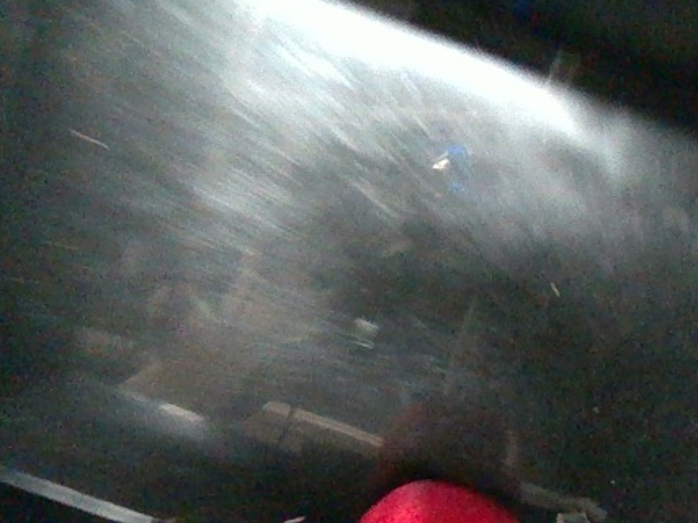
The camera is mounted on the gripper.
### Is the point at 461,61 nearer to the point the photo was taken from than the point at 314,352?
Yes.

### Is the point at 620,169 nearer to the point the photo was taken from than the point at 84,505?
Yes.

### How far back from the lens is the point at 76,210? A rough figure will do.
9 inches.

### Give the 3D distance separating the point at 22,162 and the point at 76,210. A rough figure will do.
1 inch.

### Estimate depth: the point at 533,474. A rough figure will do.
9 inches.

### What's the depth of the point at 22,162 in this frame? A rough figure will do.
9 inches.

